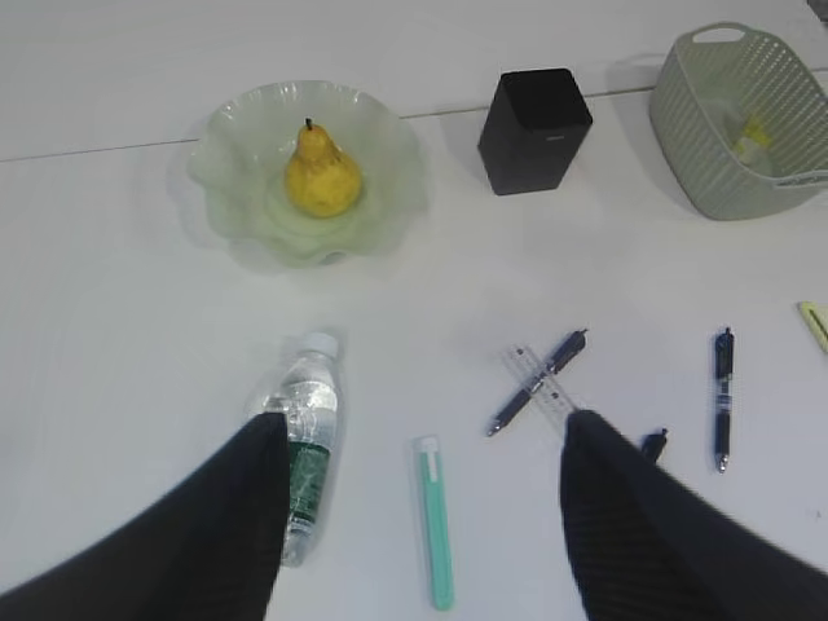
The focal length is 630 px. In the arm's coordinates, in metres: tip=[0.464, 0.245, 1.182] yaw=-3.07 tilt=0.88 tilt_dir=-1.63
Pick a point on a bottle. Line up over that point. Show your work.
Bottle: at (308, 391)
Where the gripper would land: (334, 596)
Gap right in the image ≈ -0.032 m
Gap up in the image ≈ 0.143 m
Image right, in the arm's axes = (cos(yaw), sin(yaw)) = (cos(-3.07), sin(-3.07)) = (-0.997, -0.072)
Image up, in the arm's axes = (-sin(yaw), cos(yaw)) = (0.072, -0.997)
Move = gap right · image right + gap up · image up = -0.032 · (-0.997, -0.072) + 0.143 · (0.072, -0.997) = (0.042, -0.140) m
New position = tip + move = (0.464, 0.245) + (0.042, -0.140) = (0.506, 0.105) m
Length of the move = √(0.042² + (-0.140)²) = 0.146 m
Lined up before moving (within 0.02 m)? 0.146 ≥ 0.02, so no
